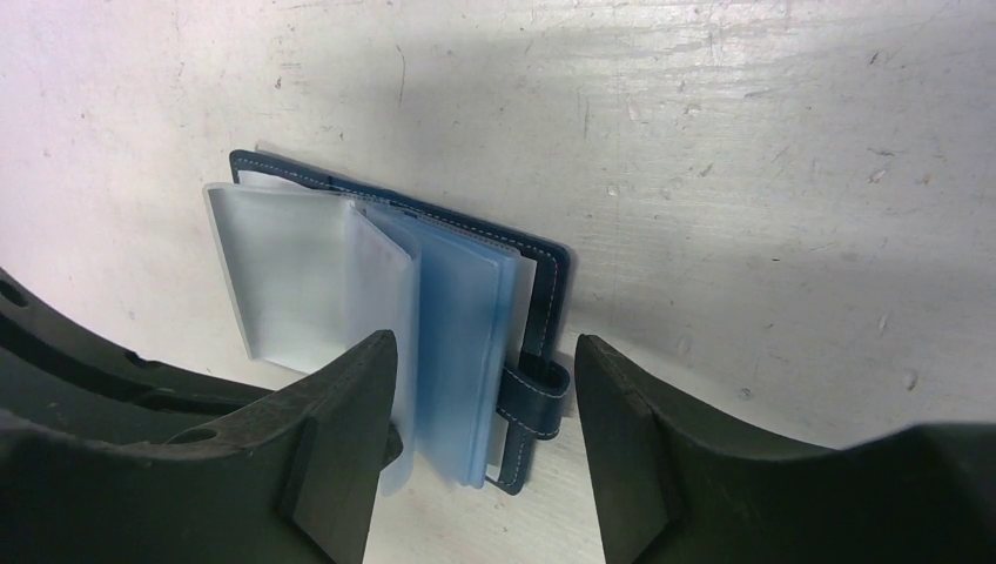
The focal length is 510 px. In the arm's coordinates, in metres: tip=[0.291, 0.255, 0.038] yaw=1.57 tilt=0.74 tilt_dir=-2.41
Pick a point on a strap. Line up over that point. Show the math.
Strap: at (536, 394)
Spot straight below the gripper: (522, 314)
Gap right in the image ≈ 0.007 m
Gap up in the image ≈ -0.026 m
Image right, in the arm's axes = (cos(yaw), sin(yaw)) = (cos(1.57), sin(1.57)) = (0.001, 1.000)
Image up, in the arm's axes = (-sin(yaw), cos(yaw)) = (-1.000, 0.001)
Move = gap right * image right + gap up * image up = 0.007 * (0.001, 1.000) + (-0.026) * (-1.000, 0.001) = (0.026, 0.007) m
Target = tip + move = (0.291, 0.255) + (0.026, 0.007) = (0.317, 0.262) m
Length of the move = sqrt(0.026^2 + 0.007^2) = 0.027 m
Lined up before the move (within 0.02 m)? 0.027 >= 0.02, so no
